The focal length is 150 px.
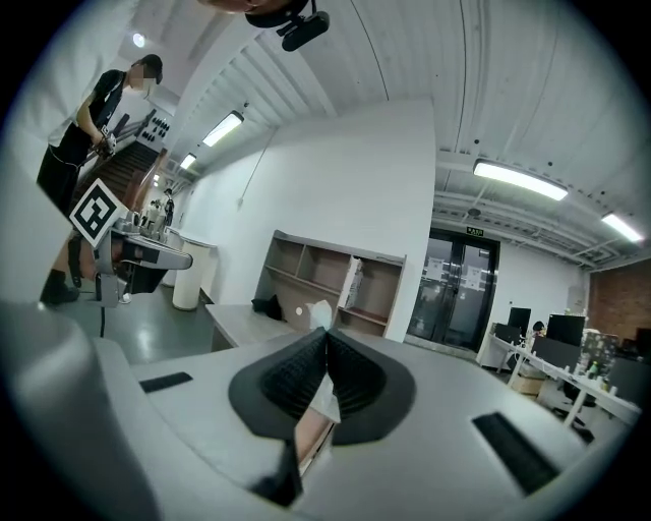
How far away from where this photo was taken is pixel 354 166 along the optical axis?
1.092 metres

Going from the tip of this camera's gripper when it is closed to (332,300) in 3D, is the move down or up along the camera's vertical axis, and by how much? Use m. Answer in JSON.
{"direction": "down", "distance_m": 0.229}

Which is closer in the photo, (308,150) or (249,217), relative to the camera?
(308,150)

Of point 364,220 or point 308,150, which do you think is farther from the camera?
point 308,150

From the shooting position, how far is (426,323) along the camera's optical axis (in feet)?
9.958

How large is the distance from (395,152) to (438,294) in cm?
338.9

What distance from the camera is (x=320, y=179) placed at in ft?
3.982

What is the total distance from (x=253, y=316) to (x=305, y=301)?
36.7 cm

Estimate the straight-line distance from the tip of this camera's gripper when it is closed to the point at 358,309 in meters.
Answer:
0.762

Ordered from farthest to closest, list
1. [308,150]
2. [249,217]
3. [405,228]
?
[249,217], [308,150], [405,228]

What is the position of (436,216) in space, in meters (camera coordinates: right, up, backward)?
(2.426, 0.874, -2.976)

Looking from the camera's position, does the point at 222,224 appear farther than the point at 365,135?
Yes

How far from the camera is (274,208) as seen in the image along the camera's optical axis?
55.49 inches

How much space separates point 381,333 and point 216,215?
2.694m

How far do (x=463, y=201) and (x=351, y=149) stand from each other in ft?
7.524

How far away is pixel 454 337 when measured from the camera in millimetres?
2680

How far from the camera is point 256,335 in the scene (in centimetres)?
71.0

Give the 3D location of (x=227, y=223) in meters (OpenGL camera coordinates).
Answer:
(-1.362, 0.428, -1.825)

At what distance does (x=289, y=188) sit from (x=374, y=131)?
3.052ft

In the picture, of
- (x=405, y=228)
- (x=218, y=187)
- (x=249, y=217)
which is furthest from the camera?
(x=218, y=187)

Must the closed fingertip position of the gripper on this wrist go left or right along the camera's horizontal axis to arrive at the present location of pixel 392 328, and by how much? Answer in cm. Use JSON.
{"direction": "right", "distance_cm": 34.8}

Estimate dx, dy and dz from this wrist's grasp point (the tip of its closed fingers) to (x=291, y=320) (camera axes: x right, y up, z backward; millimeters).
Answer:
(-259, -410, -924)

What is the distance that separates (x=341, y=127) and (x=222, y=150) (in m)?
3.207

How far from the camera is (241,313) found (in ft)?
2.924

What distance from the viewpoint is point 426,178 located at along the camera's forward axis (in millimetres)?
828

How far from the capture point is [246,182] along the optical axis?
1843 millimetres

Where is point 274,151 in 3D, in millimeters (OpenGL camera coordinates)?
(-716, 1368, -1730)
